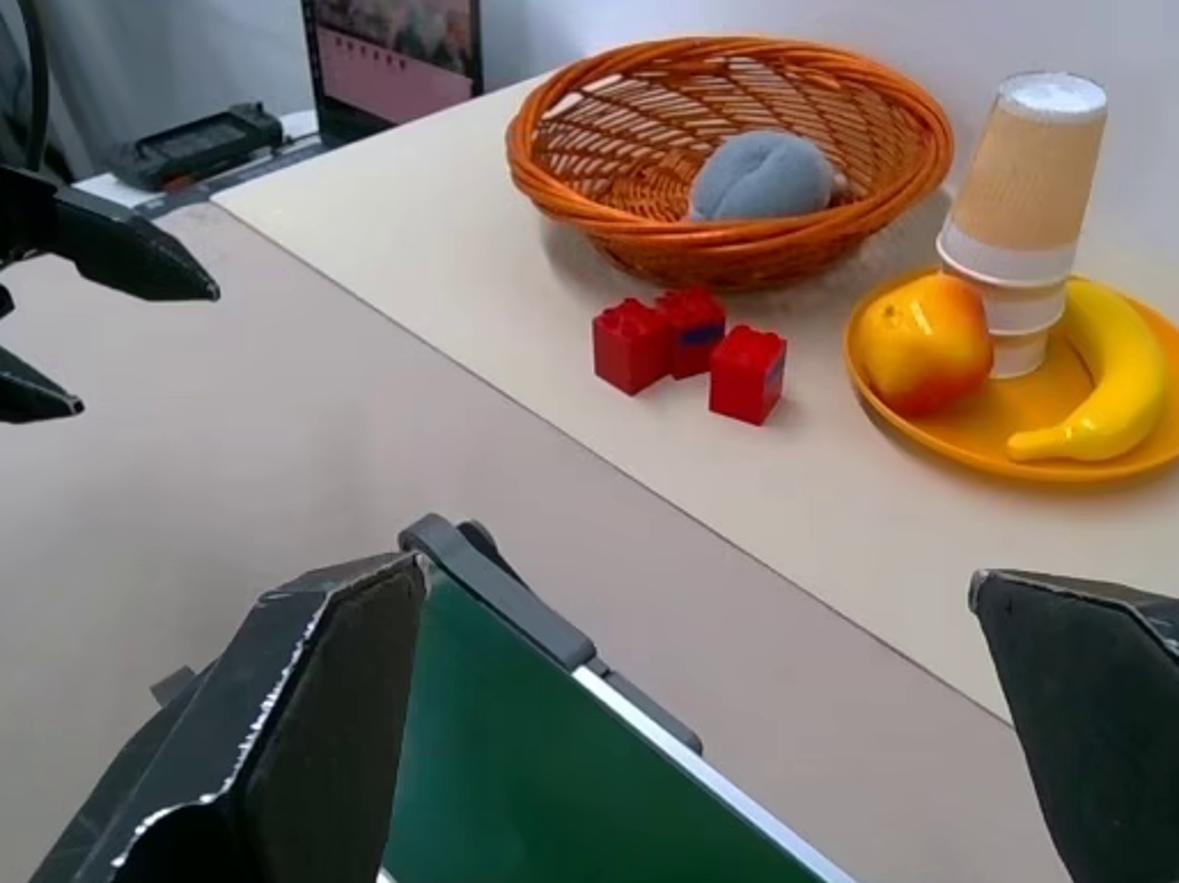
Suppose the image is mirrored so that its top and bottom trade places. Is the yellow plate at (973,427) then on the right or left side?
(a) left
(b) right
(b) right
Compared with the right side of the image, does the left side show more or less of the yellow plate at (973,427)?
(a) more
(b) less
(b) less
